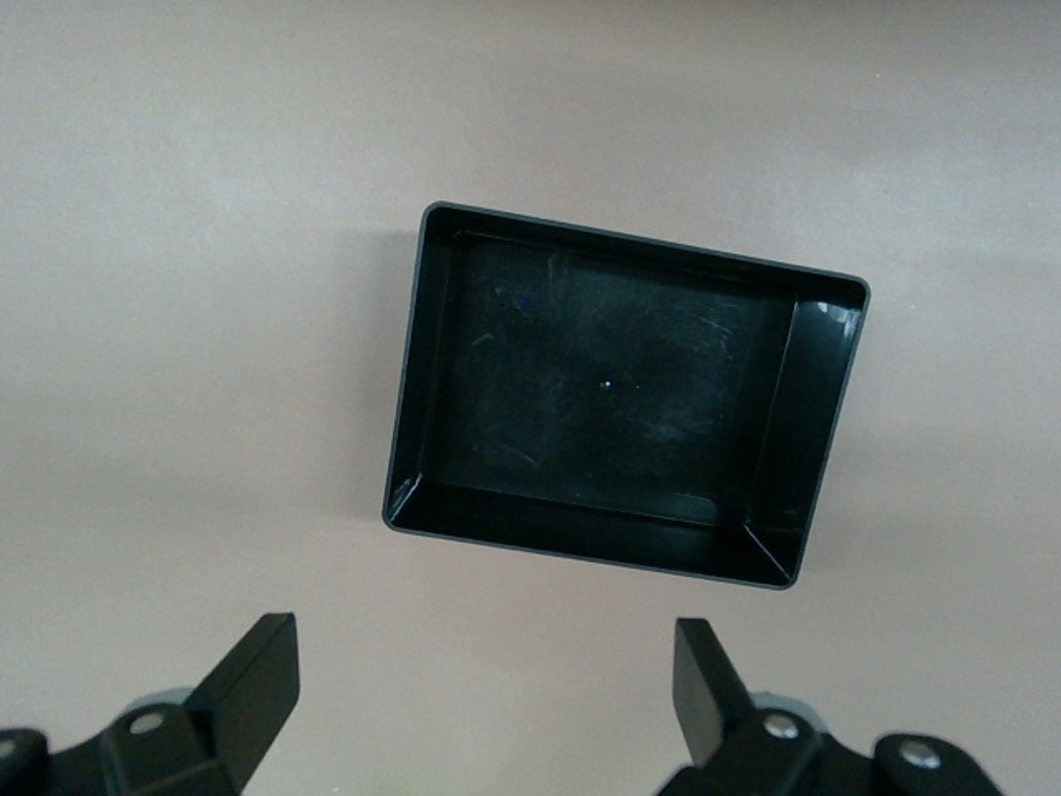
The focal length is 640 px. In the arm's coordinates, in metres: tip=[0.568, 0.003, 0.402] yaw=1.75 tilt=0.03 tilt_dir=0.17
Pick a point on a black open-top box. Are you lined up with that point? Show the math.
Black open-top box: at (620, 398)
Where the gripper would land: (518, 402)
Offset right in the image ~ 0.090 m
Offset up in the image ~ 0.003 m
Image right, in the arm's axes = (cos(yaw), sin(yaw)) = (cos(1.75), sin(1.75)) = (-0.178, 0.984)
Image up, in the arm's axes = (-sin(yaw), cos(yaw)) = (-0.984, -0.178)
Move = offset right * image right + offset up * image up = 0.090 * (-0.178, 0.984) + 0.003 * (-0.984, -0.178) = (-0.019, 0.088) m
New position = tip + move = (0.568, 0.003) + (-0.019, 0.088) = (0.549, 0.091) m
Length of the move = sqrt((-0.019)**2 + 0.088**2) = 0.090 m
Lined up (within 0.02 m)? 0.090 >= 0.02, so no
